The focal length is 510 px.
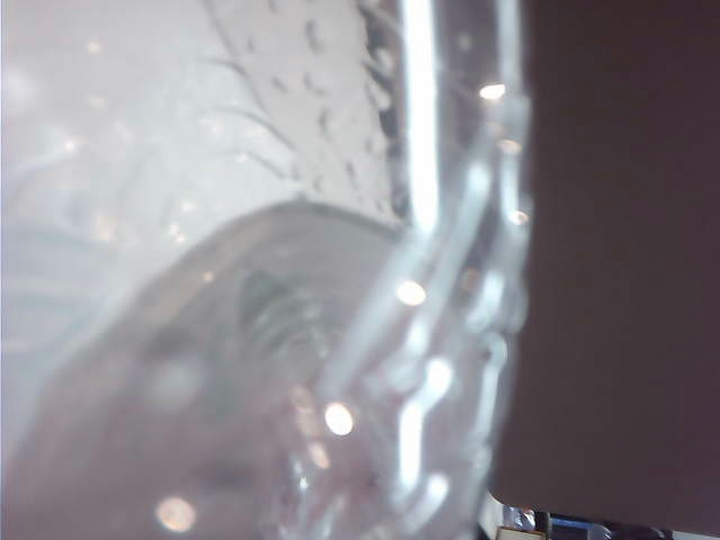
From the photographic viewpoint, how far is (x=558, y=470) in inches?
23.14

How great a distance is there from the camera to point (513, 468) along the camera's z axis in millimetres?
610

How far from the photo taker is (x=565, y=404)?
55.3 cm
